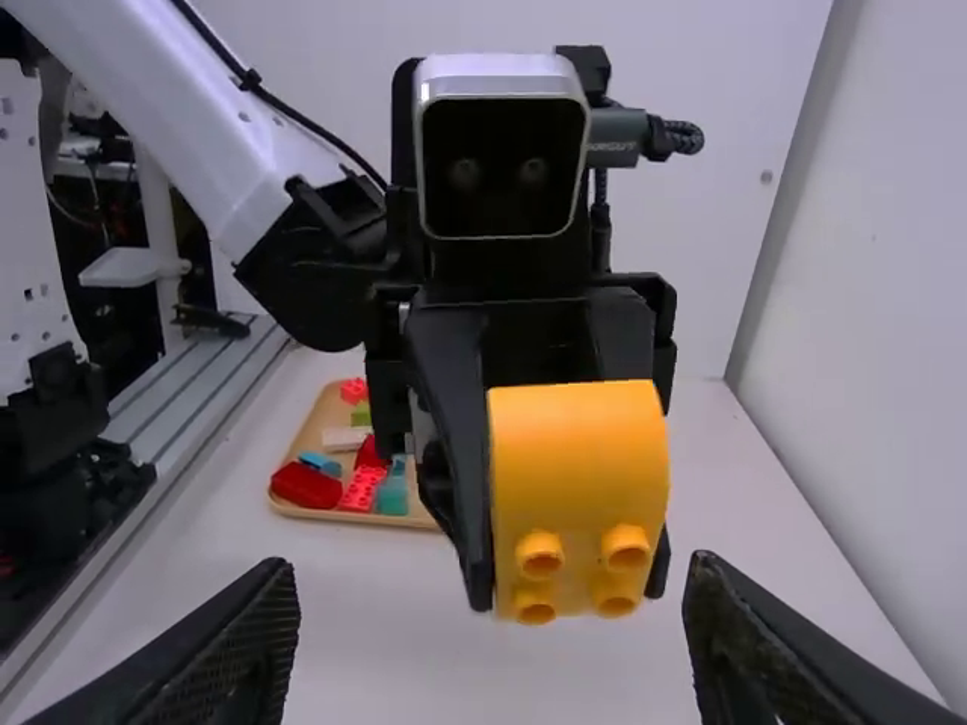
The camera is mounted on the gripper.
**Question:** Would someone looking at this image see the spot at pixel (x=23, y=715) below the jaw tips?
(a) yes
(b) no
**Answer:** (a)

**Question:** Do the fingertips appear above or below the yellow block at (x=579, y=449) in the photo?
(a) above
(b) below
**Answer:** (b)

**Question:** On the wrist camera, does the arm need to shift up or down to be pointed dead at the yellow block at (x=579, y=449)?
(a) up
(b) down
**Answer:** (a)

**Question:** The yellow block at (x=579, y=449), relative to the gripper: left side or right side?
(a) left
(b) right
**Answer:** (b)

